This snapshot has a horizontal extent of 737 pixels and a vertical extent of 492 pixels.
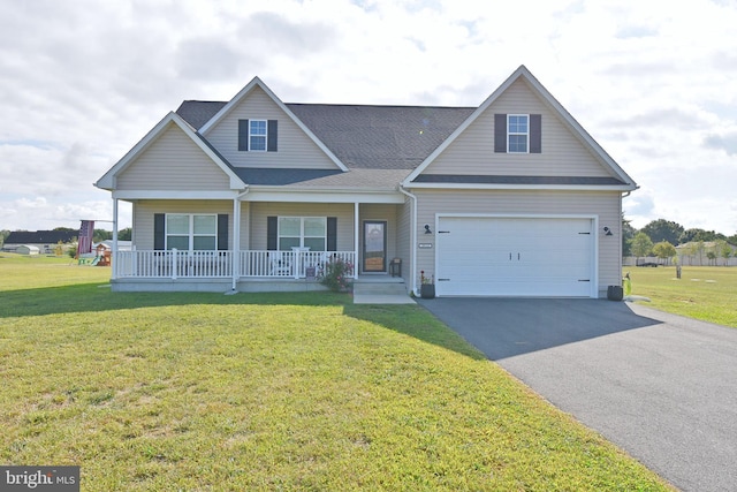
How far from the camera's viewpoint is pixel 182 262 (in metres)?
13.4

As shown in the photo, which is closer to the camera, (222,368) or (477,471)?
(477,471)

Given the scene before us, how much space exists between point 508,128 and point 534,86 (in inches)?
56.1

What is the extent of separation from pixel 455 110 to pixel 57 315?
1621 cm

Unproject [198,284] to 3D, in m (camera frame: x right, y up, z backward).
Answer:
(-5.39, -1.21, -13.02)

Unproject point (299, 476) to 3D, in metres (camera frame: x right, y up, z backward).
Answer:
(-0.48, -1.60, -2.85)

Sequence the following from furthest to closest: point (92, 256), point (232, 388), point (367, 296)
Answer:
1. point (92, 256)
2. point (367, 296)
3. point (232, 388)

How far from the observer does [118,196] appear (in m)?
12.7

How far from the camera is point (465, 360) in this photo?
5672 millimetres

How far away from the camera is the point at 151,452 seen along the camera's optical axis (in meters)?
3.17

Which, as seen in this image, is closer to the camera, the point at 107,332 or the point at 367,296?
the point at 107,332

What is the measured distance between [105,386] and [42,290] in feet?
39.0

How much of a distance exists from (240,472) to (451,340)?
455 cm

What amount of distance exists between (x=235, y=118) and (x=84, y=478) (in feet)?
45.0

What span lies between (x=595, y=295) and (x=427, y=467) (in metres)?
11.5

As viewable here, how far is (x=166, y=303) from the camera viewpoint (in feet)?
33.7

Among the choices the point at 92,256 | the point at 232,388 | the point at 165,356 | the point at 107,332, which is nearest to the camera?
the point at 232,388

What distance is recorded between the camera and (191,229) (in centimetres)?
1409

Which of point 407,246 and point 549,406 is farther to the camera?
point 407,246

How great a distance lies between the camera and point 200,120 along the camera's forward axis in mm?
16531

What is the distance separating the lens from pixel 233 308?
377 inches

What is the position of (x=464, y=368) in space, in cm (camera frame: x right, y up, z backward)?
(124, -157, -527)

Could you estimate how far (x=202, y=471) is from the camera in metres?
2.91
